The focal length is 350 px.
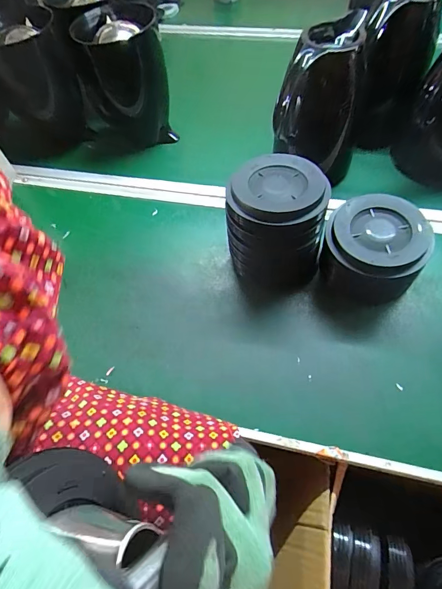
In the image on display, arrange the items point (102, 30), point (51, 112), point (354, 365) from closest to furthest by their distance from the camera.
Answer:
1. point (354, 365)
2. point (102, 30)
3. point (51, 112)

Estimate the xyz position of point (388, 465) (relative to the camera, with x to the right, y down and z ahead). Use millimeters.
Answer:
(176, 179, 369)

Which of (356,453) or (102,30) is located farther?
(102,30)

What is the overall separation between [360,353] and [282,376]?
0.10 m

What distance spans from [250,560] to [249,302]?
0.33 metres

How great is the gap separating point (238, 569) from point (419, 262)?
35.8 centimetres

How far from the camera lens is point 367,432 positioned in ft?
1.26

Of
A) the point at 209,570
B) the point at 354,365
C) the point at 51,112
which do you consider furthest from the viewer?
the point at 51,112

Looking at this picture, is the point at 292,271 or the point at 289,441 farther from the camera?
the point at 292,271

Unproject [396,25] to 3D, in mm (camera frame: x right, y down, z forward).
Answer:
(244, -373, 487)

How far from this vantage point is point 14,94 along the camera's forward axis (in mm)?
639

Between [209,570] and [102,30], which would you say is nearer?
[209,570]

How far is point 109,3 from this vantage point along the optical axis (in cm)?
56.9

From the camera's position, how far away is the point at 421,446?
1.226 feet

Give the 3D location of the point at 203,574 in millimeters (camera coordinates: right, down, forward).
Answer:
(-7, 119, 150)

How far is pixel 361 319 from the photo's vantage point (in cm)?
45.6

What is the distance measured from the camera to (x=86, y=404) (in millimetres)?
320

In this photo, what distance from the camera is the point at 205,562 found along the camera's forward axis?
0.15 m

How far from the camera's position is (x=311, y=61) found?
42.5cm

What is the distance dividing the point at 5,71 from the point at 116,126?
19.4 centimetres

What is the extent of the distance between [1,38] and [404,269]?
68.2 centimetres

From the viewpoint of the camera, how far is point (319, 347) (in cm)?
44.1

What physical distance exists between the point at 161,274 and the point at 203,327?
0.10m
